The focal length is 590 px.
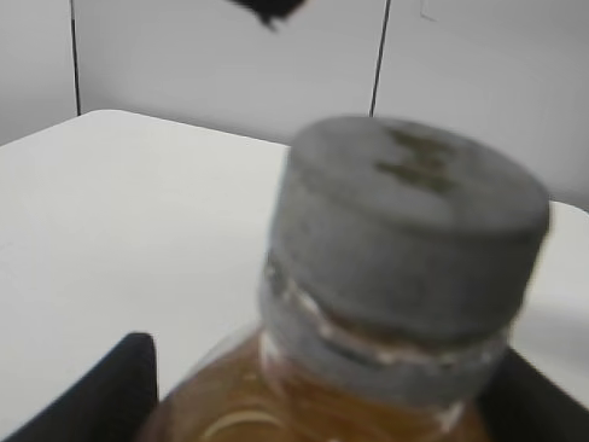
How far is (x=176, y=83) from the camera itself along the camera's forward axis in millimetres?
717

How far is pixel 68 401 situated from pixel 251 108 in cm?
63.1

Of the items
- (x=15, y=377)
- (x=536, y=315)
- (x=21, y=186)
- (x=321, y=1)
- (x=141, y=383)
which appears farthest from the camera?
(x=321, y=1)

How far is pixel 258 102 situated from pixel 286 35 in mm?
85

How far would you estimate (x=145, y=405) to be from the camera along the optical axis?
108 mm

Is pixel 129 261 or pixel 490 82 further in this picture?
pixel 490 82

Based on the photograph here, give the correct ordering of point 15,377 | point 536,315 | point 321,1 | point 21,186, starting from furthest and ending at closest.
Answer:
point 321,1
point 21,186
point 536,315
point 15,377

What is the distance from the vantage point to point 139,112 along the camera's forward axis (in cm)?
75.3

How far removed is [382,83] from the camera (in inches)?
25.52

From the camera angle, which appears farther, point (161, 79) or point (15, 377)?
point (161, 79)

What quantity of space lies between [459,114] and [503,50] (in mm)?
77

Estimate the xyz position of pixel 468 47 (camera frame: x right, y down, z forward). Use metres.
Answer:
(0.177, -0.176, 0.602)

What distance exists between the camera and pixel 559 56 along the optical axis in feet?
1.89

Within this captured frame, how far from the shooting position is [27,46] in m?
0.69

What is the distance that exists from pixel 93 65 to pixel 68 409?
725 mm

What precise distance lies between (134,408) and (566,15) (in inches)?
22.98

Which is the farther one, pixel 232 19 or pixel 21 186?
pixel 232 19

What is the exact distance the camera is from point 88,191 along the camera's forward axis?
1.757 ft

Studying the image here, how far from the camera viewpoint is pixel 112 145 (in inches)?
25.09

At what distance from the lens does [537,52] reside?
582 millimetres

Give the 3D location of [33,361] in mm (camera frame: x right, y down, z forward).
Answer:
(-148, 80, 342)

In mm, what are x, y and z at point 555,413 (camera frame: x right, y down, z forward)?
(38, 28, 89)

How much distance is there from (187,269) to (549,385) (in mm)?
362
